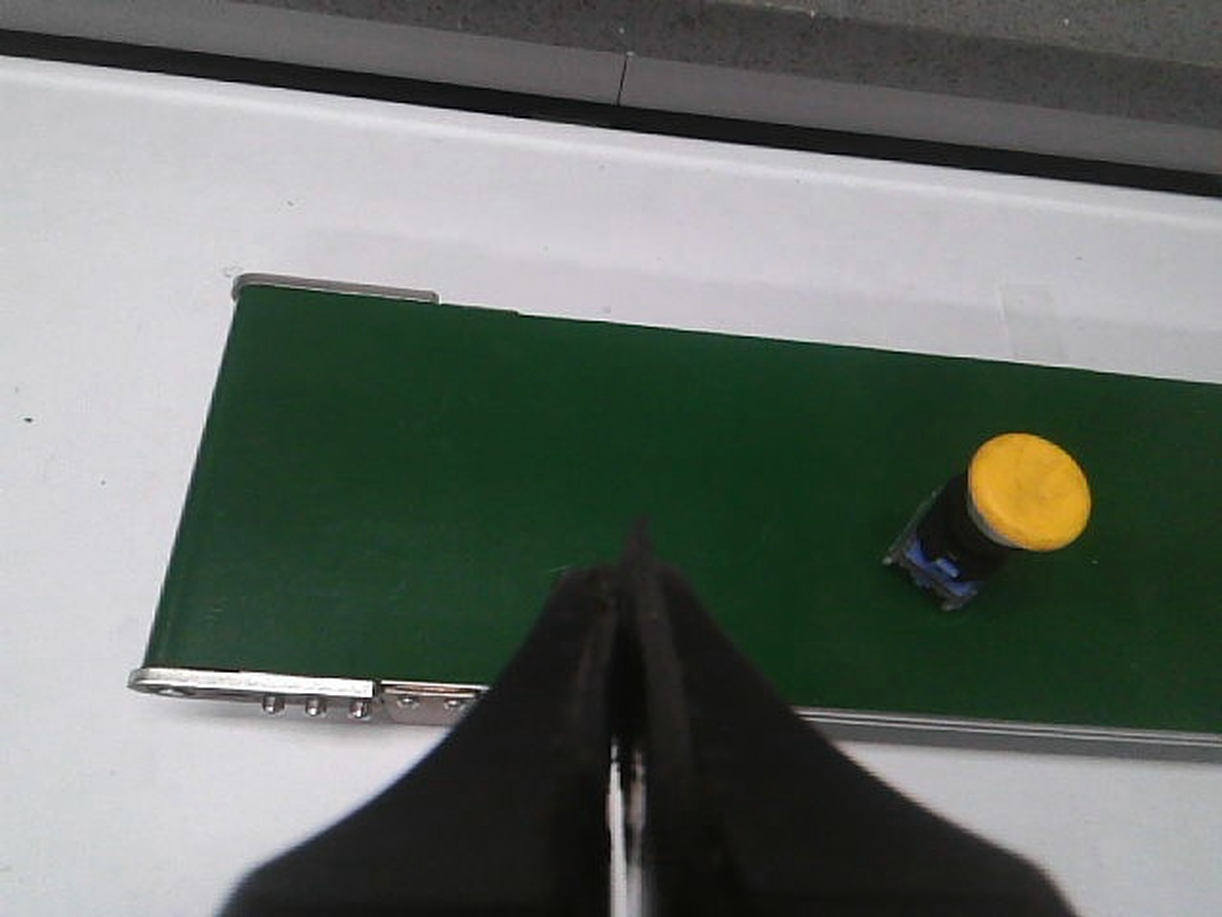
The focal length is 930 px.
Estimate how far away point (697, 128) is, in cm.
52.8
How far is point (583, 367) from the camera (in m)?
0.376
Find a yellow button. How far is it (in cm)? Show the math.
Location: (1028, 488)
Opposite edges: (970, 492), (1089, 492)
Size in the image = 1089 - 970 = 119 px
Real size ≈ 3.6 cm
Distance = focal length × real size / size in the image = 930 × 3.6 / 119 = 28.1 cm
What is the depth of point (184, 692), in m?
0.316
